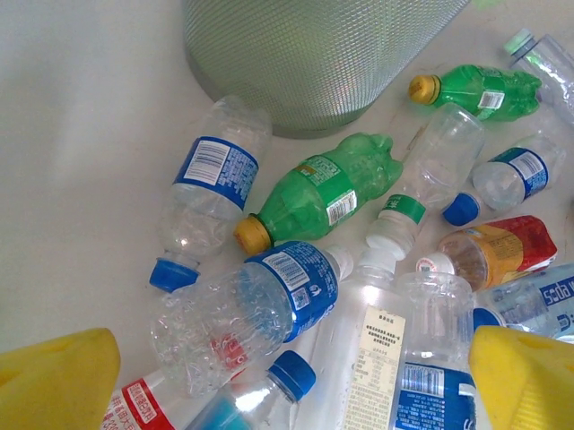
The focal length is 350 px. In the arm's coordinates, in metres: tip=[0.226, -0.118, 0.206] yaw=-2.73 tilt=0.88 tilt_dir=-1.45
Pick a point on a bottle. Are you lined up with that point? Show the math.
Bottle: at (204, 205)
Where the gripper would land, going straight down: (226, 350)
Error right in the image ~ -0.017 m
Error up in the image ~ 0.095 m
Image right, in the arm's axes = (cos(yaw), sin(yaw)) = (cos(-2.73), sin(-2.73)) = (-0.916, -0.400)
Image up, in the arm's axes = (-sin(yaw), cos(yaw)) = (0.400, -0.916)
Move = error right * image right + error up * image up = -0.017 * (-0.916, -0.400) + 0.095 * (0.400, -0.916) = (0.054, -0.080) m
Goal = tip + move = (0.226, -0.118) + (0.054, -0.080) = (0.280, -0.198) m
Distance to move = sqrt(0.054**2 + (-0.080)**2) = 0.097 m
Lined up (within 0.02 m)? 0.097 >= 0.02, so no
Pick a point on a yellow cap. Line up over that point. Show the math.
Yellow cap: at (252, 236)
Where the gripper would land, going straight down: (226, 350)
Error right in the image ~ 0.020 m
Error up in the image ~ 0.079 m
Image right, in the arm's axes = (cos(yaw), sin(yaw)) = (cos(-2.73), sin(-2.73)) = (-0.916, -0.400)
Image up, in the arm's axes = (-sin(yaw), cos(yaw)) = (0.400, -0.916)
Move = error right * image right + error up * image up = 0.020 * (-0.916, -0.400) + 0.079 * (0.400, -0.916) = (0.013, -0.080) m
Goal = tip + move = (0.226, -0.118) + (0.013, -0.080) = (0.239, -0.198) m
Distance to move = sqrt(0.013**2 + (-0.080)**2) = 0.081 m
Lined up already (within 0.02 m)? 0.081 >= 0.02, so no
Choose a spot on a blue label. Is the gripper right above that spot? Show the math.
Blue label: at (218, 166)
Where the gripper would land, going straight down: (226, 350)
Error right in the image ~ -0.010 m
Error up in the image ~ 0.124 m
Image right, in the arm's axes = (cos(yaw), sin(yaw)) = (cos(-2.73), sin(-2.73)) = (-0.916, -0.400)
Image up, in the arm's axes = (-sin(yaw), cos(yaw)) = (0.400, -0.916)
Move = error right * image right + error up * image up = -0.010 * (-0.916, -0.400) + 0.124 * (0.400, -0.916) = (0.059, -0.110) m
Goal = tip + move = (0.226, -0.118) + (0.059, -0.110) = (0.285, -0.228) m
Distance to move = sqrt(0.059**2 + (-0.110)**2) = 0.125 m
Lined up (within 0.02 m)? 0.125 >= 0.02, so no
